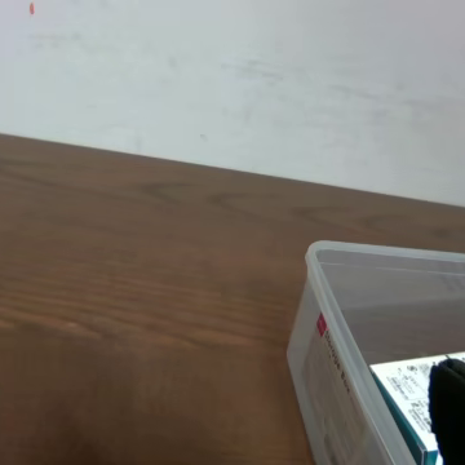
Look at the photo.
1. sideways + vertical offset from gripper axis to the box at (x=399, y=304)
Right 5.5 inches, down 4.9 inches.
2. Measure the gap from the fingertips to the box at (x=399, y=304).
10.8 inches.
